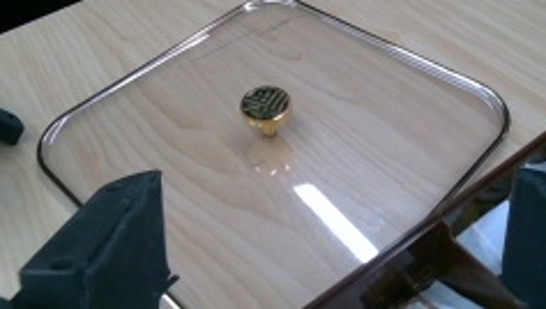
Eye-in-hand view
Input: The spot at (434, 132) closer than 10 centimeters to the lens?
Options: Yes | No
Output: No
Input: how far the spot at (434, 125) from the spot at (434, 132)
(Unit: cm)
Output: 0.7 centimeters
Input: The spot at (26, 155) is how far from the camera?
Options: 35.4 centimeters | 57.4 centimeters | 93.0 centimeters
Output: 35.4 centimeters
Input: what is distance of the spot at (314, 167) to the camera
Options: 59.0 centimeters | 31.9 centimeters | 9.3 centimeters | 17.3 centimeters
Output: 31.9 centimeters
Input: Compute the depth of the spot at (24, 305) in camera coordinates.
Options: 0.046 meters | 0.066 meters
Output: 0.066 meters
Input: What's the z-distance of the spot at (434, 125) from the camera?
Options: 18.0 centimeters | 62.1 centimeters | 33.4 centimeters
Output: 33.4 centimeters
